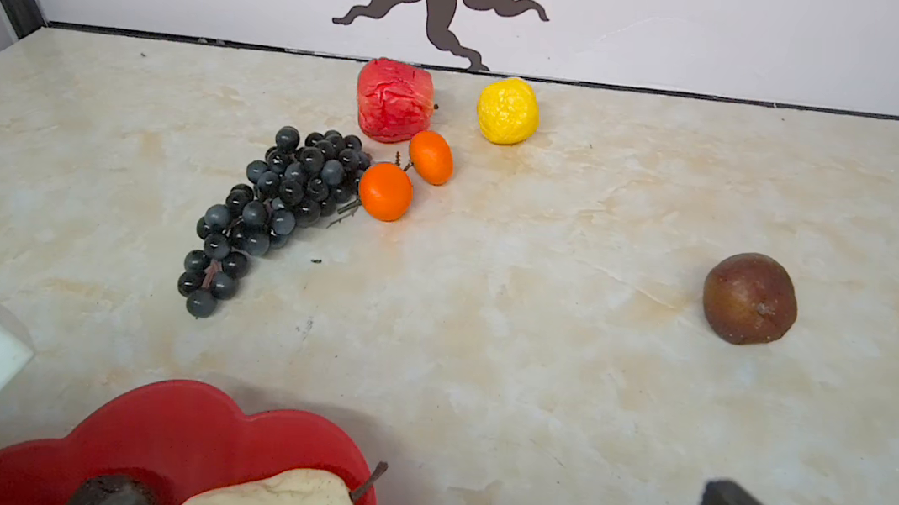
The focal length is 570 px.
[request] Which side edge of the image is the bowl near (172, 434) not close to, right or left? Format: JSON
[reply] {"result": "right"}
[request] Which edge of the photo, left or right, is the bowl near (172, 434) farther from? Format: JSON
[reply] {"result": "right"}
